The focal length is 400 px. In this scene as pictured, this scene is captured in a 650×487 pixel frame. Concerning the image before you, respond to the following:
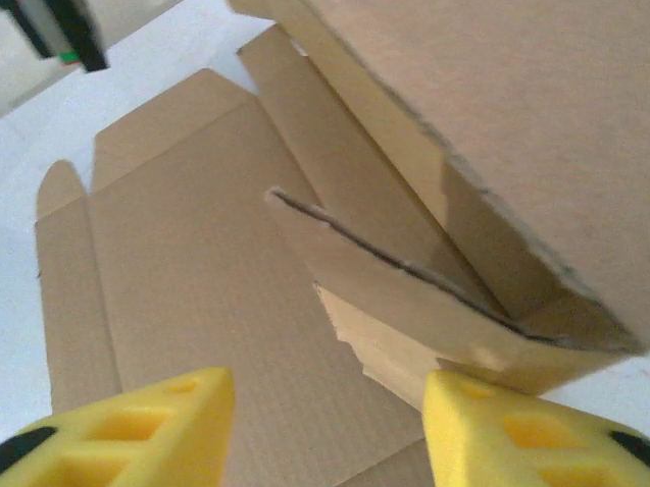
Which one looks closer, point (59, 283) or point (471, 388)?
point (471, 388)

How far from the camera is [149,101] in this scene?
1.341ft

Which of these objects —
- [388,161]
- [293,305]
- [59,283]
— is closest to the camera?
[293,305]

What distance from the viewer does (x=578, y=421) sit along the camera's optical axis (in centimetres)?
6.6

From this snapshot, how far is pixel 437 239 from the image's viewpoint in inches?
9.39

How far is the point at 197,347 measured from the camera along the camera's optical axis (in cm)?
25.0

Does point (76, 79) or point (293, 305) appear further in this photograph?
point (76, 79)

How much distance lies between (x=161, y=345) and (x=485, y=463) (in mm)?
239

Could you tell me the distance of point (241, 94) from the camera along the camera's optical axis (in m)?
0.37

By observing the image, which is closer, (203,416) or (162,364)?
(203,416)

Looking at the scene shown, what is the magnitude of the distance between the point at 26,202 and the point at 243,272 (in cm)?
27.1

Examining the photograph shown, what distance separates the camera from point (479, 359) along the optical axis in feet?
0.27

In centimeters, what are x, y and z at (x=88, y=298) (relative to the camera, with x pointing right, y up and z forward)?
(-17.8, -4.1, 29.8)

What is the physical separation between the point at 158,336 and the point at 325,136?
0.610 feet

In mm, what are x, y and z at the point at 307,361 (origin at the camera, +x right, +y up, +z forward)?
(-10, -67, 226)

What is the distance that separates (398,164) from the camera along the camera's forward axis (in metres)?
0.27

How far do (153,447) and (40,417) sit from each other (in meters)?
0.27

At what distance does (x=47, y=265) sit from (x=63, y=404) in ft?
0.42

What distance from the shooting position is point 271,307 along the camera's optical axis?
0.25 m

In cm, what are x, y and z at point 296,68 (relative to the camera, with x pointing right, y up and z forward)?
(-2.6, 15.7, 35.7)

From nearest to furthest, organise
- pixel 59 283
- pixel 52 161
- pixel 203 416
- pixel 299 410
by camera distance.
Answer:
1. pixel 203 416
2. pixel 299 410
3. pixel 59 283
4. pixel 52 161

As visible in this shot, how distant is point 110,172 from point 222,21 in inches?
8.71

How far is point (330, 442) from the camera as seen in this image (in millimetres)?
202
